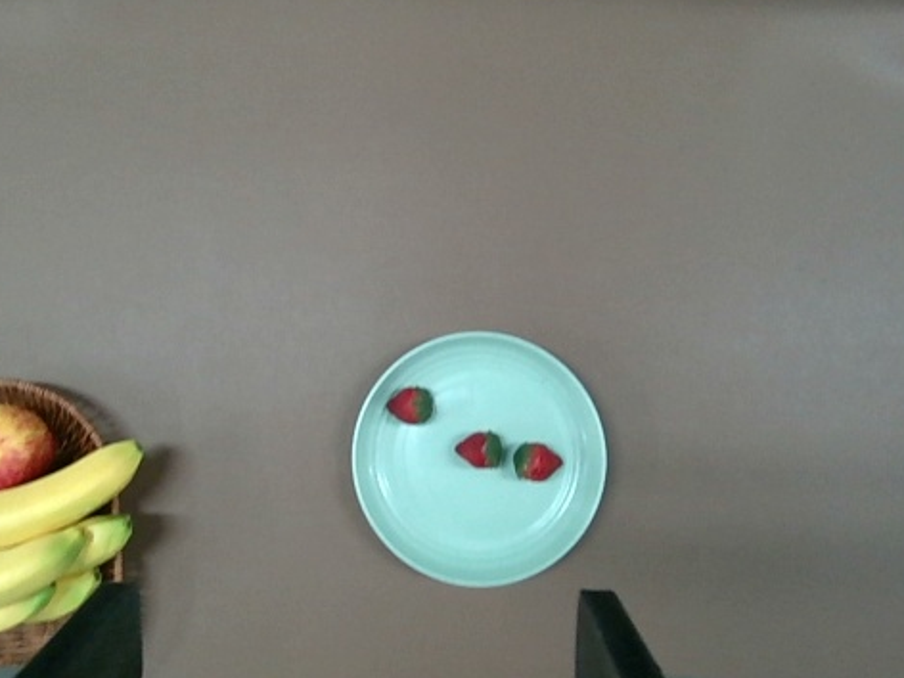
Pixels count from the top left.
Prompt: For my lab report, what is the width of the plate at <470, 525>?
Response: Just about 7.8 in.

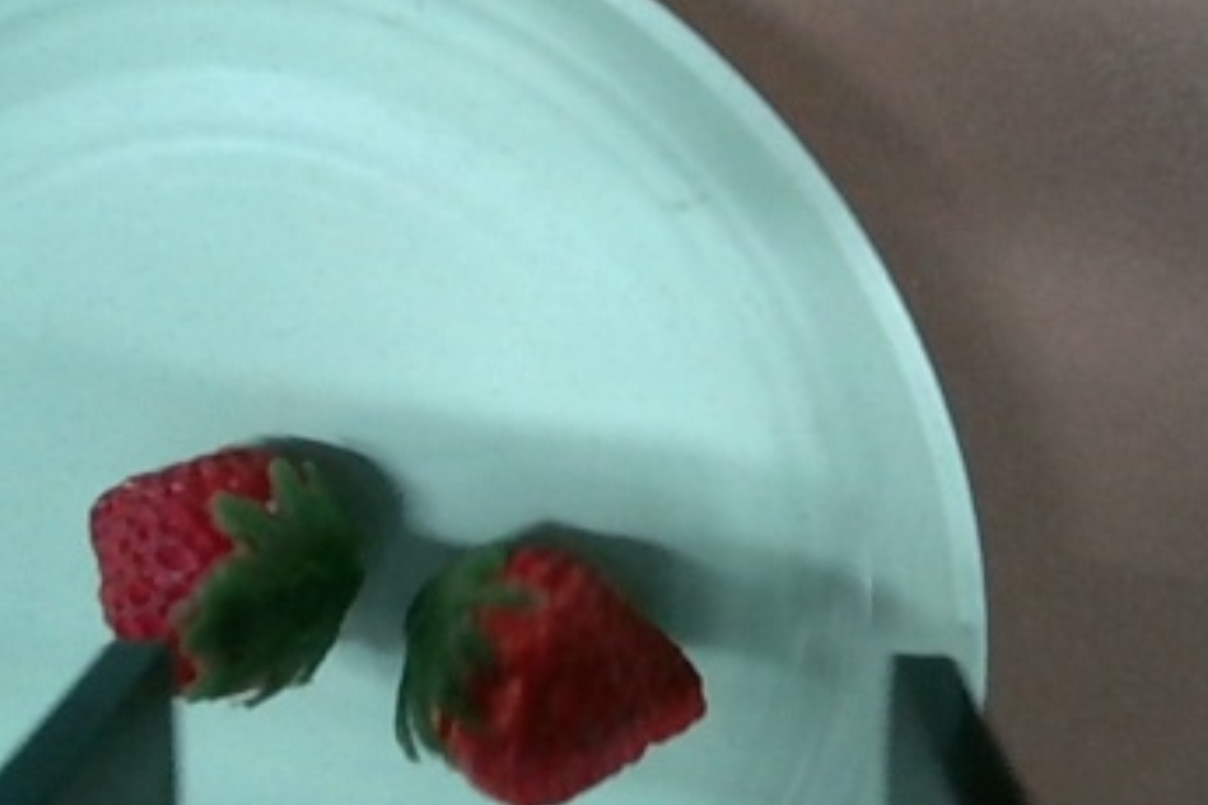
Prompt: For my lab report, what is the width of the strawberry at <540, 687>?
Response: Just about 1.3 in.

